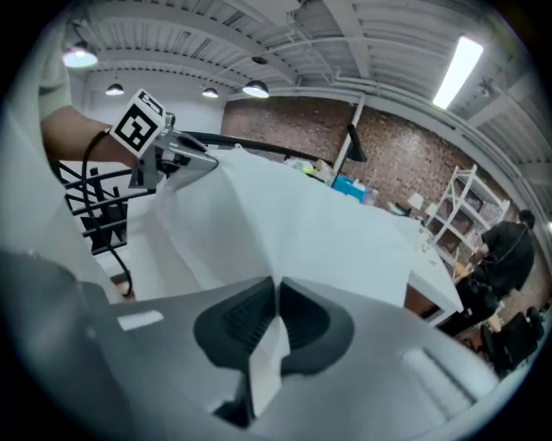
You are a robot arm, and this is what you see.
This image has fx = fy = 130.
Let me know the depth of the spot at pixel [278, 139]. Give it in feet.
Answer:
around 11.2 ft
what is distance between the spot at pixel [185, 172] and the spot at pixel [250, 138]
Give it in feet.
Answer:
around 15.7 ft
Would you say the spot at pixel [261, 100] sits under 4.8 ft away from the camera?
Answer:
no
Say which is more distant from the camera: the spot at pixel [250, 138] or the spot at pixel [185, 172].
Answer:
the spot at pixel [250, 138]
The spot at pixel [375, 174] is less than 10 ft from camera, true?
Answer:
yes
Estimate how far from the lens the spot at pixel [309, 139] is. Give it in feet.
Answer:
around 9.4 ft
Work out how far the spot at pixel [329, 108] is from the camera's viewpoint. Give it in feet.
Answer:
around 7.7 ft
